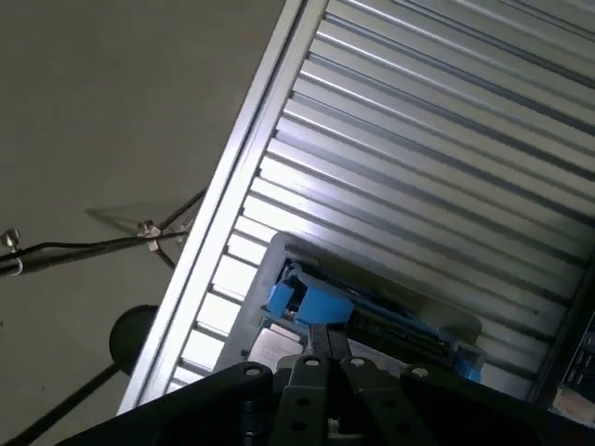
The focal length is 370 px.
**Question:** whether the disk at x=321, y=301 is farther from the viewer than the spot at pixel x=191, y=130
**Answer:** no

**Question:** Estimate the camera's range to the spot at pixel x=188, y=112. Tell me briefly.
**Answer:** Roughly 45.9 inches from the viewpoint.

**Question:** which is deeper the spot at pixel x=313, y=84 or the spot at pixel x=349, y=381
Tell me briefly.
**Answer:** I think the spot at pixel x=313, y=84.

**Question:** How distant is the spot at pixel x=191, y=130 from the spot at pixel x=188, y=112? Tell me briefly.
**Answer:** Around 2.3 inches.

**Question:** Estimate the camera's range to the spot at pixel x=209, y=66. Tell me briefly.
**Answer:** The camera is 45.9 inches from the spot at pixel x=209, y=66.

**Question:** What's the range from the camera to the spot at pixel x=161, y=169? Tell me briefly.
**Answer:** 46.1 inches from the camera.

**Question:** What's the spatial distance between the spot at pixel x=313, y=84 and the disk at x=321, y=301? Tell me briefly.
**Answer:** I'd say 9.2 inches.

